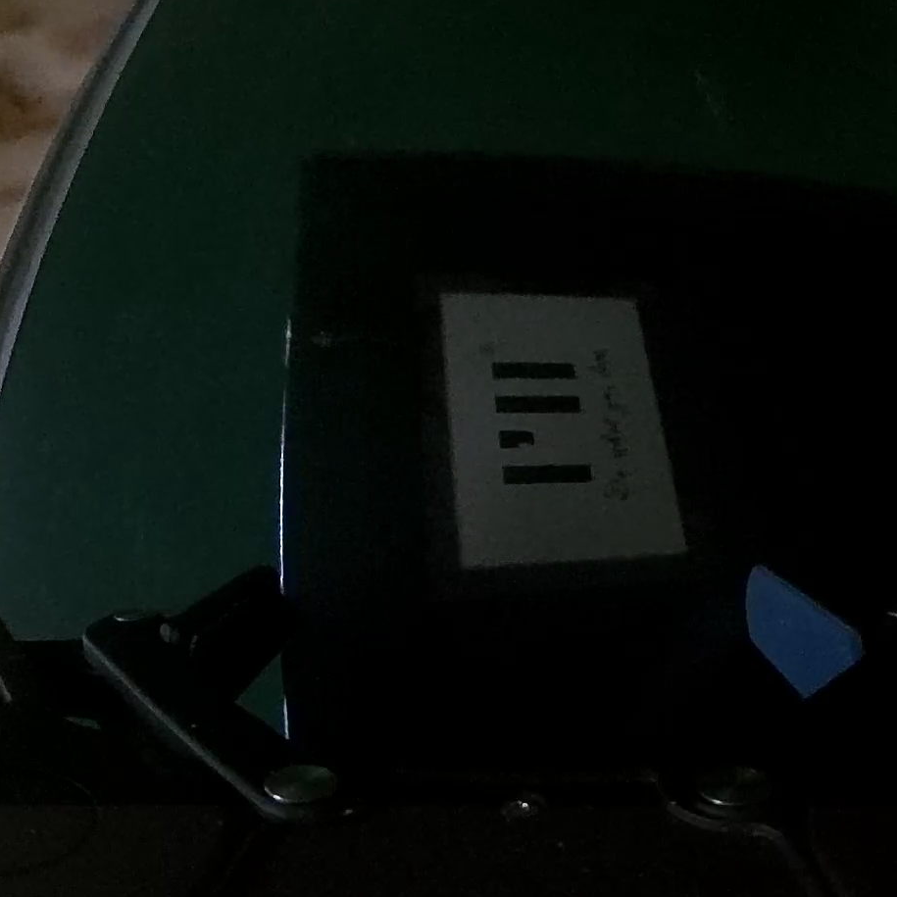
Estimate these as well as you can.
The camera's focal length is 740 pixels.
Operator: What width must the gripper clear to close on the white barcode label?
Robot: about 44 mm
